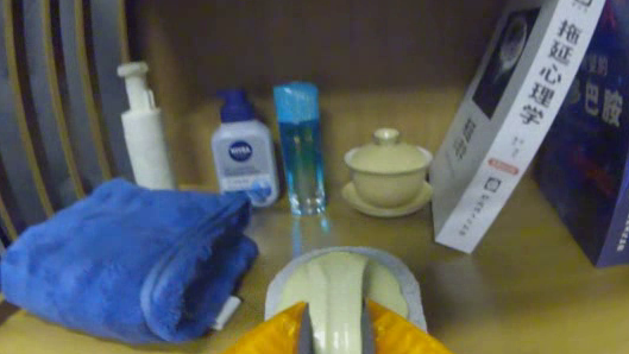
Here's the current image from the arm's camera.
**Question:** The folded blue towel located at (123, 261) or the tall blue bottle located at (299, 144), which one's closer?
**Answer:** The folded blue towel.

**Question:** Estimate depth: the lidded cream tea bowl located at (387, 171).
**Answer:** 32.1 centimeters.

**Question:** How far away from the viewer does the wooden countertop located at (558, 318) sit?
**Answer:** 19.5 centimeters.

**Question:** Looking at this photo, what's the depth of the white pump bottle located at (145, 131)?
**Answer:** 35.8 centimeters.

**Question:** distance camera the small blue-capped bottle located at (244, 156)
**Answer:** 37.6 centimeters.

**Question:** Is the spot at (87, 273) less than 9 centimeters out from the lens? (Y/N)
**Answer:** N.

